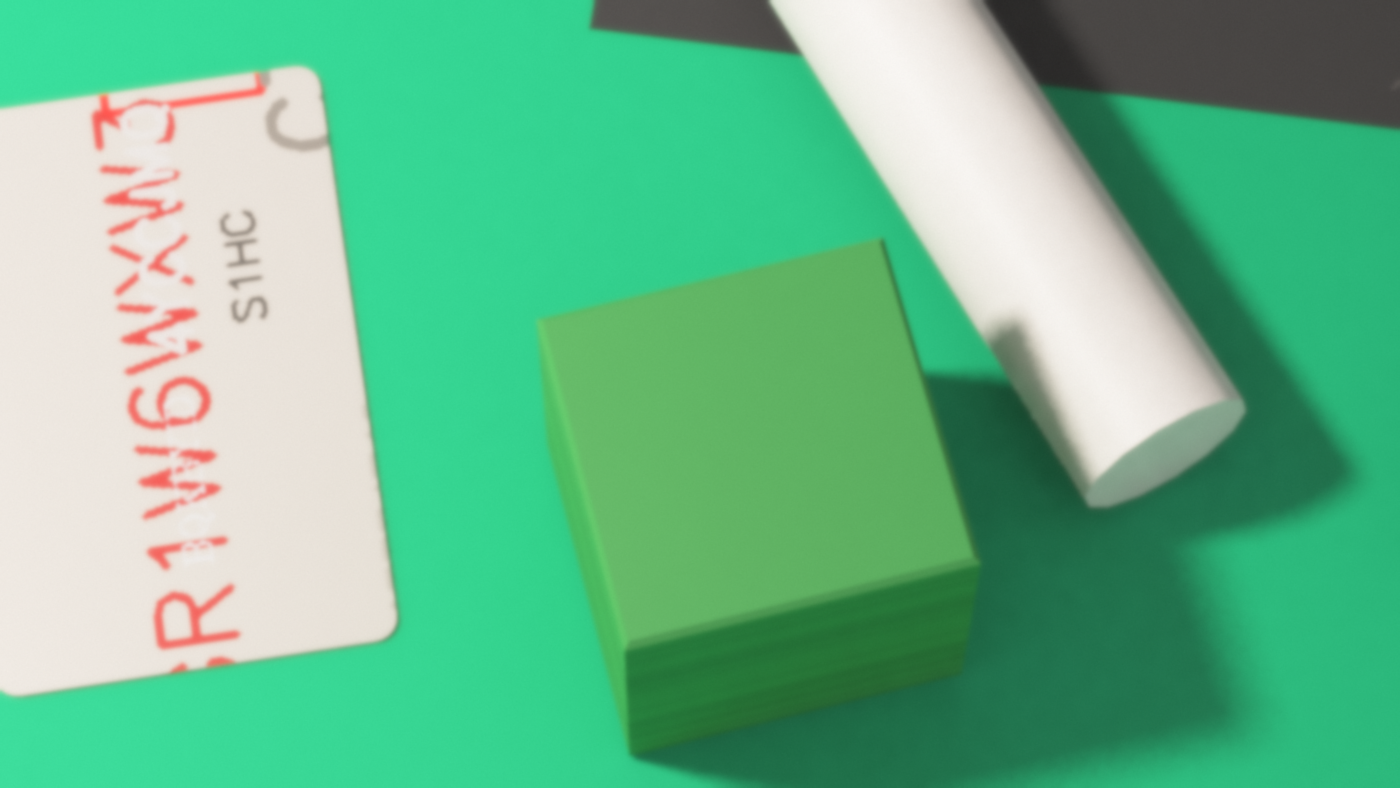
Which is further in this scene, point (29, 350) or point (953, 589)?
point (29, 350)

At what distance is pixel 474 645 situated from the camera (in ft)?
1.98

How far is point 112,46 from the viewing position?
636 millimetres

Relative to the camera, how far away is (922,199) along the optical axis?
0.61 m

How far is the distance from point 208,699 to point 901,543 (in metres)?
0.10

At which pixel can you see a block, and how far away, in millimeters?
(758, 495), 562 millimeters

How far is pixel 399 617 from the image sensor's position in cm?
60.4

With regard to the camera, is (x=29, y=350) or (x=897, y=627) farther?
(x=29, y=350)

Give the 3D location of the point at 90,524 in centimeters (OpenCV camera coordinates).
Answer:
(-8.2, 1.8, 60.8)

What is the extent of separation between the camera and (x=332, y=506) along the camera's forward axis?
23.98 inches

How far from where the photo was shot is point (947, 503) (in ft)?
1.84

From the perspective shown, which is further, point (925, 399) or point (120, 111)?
point (120, 111)

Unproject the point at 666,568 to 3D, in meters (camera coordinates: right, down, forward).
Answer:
(-0.004, 0.022, 0.558)

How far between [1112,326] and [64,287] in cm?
14.5

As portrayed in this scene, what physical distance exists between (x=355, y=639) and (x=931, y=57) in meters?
0.11

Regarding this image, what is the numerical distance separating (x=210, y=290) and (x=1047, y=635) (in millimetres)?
124

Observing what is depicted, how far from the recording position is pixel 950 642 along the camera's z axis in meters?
0.59

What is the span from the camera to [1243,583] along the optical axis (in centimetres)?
60.6
